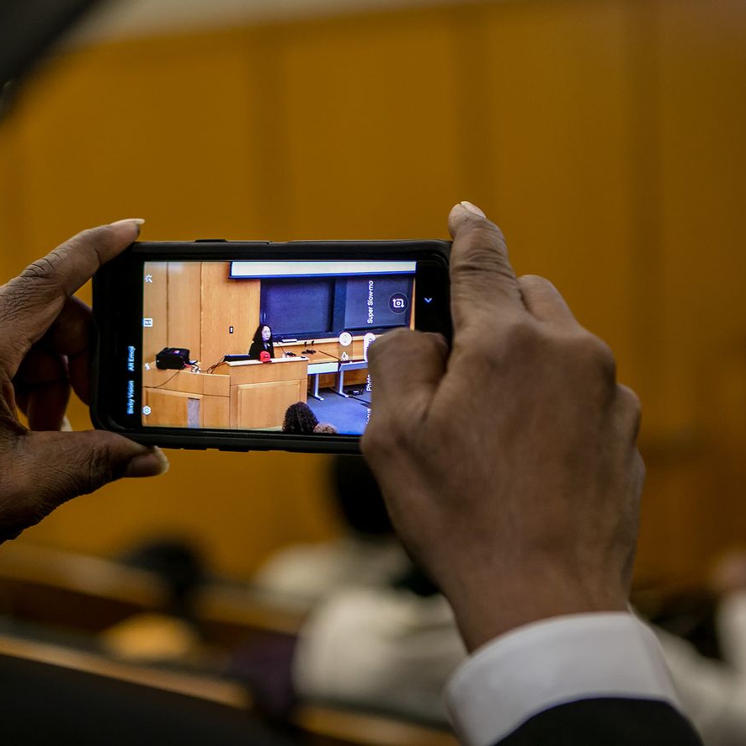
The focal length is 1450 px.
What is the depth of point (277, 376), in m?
0.55
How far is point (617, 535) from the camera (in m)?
0.47
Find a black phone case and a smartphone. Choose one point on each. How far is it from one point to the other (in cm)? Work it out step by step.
Black phone case: at (225, 249), depth ≈ 56.0 cm
Smartphone: at (256, 337), depth ≈ 55.2 cm
Gap in the image plane ≈ 3.6 cm
Depth gap = 56.0 - 55.2 = 0.8 cm
Total distance = sqrt(gap in the image plane^2 + depth gap^2) = sqrt(3.6^2 + 0.8^2) = 3.7 cm
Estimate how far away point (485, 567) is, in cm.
46.9
